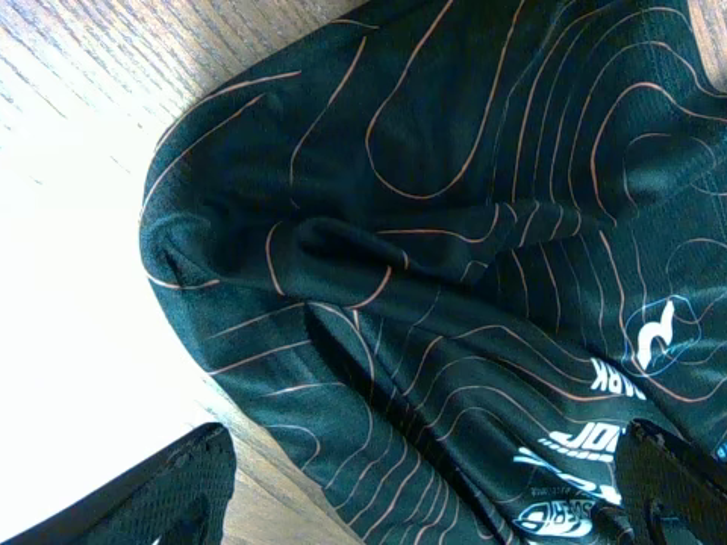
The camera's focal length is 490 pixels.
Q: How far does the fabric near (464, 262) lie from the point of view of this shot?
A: 17.5 cm
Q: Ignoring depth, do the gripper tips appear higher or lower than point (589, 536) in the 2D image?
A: higher
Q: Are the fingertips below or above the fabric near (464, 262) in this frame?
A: below
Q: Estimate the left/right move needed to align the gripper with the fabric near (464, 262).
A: right 1.4 cm
